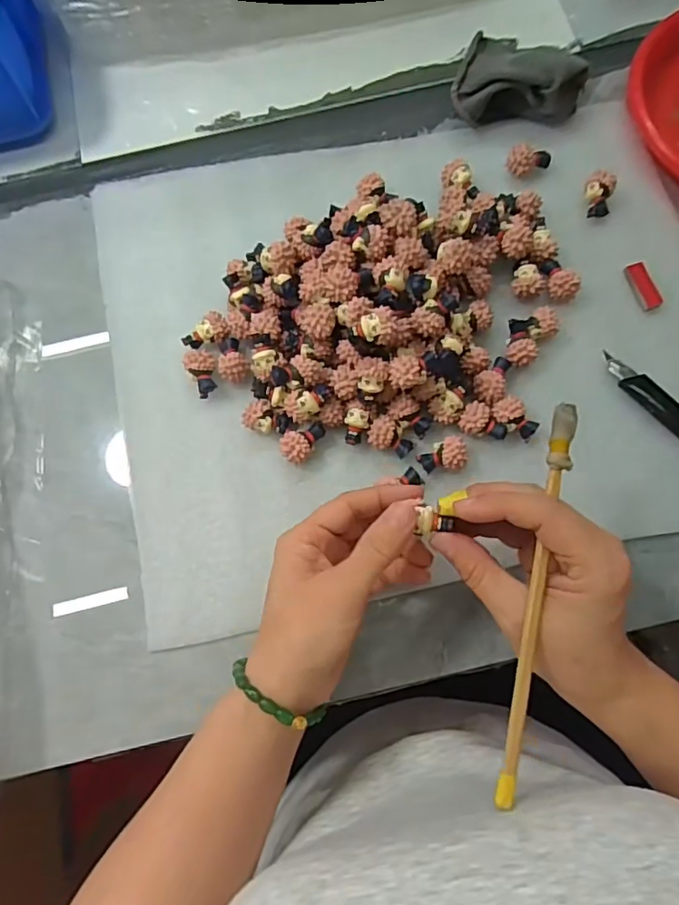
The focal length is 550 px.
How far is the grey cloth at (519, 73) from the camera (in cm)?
39.4
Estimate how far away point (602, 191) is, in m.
0.372
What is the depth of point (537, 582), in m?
0.249
